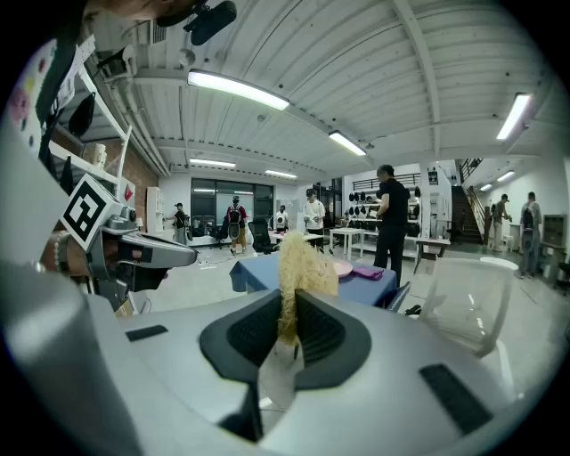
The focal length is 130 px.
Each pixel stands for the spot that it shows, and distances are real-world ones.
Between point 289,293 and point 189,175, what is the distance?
5.454m

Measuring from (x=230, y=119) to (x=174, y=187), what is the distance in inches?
132.17

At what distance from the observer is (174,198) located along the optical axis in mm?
3673

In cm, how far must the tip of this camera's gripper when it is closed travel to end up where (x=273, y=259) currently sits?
82.8

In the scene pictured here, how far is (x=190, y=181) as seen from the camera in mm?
3961

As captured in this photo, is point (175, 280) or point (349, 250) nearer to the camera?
point (175, 280)

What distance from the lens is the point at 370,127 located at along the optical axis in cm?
206.6

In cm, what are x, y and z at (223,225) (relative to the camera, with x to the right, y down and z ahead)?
(-231.6, 9.1, 450.4)

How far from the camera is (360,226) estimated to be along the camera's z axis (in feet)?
11.662

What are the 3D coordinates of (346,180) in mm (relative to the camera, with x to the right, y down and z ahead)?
(2775, -2061, 6010)

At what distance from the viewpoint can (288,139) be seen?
9.108ft

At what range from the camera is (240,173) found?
4889mm

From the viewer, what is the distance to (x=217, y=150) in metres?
2.785

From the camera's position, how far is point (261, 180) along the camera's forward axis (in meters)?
5.319

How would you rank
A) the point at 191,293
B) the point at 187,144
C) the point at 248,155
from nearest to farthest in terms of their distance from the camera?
the point at 191,293, the point at 187,144, the point at 248,155

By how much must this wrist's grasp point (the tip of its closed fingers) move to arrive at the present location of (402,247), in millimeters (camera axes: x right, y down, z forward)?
(1383, 239, 1235)

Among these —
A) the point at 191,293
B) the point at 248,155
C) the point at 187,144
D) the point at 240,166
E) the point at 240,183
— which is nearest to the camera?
the point at 191,293

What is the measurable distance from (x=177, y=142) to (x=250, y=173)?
9.872 feet

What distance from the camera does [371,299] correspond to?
0.411 metres

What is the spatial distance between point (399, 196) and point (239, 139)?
10.504ft

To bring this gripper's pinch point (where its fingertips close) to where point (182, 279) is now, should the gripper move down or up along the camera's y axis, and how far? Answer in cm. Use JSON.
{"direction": "down", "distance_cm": 94.5}

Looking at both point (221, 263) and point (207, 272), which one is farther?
point (221, 263)

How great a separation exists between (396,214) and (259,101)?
6.866ft

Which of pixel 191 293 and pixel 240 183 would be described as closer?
pixel 191 293

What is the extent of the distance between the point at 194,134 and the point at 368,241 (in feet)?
17.594

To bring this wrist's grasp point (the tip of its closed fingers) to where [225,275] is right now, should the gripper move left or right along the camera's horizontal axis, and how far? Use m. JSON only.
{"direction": "left", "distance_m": 1.161}

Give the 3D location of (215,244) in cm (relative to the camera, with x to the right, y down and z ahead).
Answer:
(-264.5, 77.0, 448.1)
